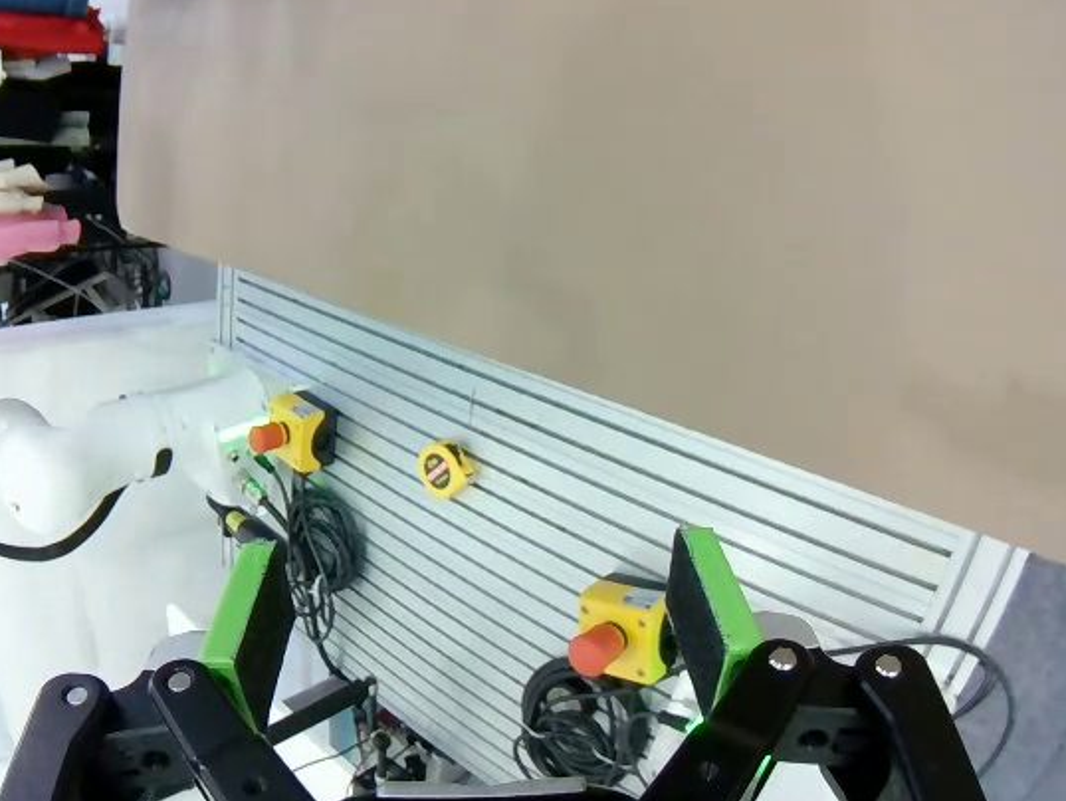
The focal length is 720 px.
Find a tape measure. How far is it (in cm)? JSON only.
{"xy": [448, 470], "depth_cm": 74.4}
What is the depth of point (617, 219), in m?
0.439
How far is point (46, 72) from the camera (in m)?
1.540
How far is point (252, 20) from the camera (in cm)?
67.2
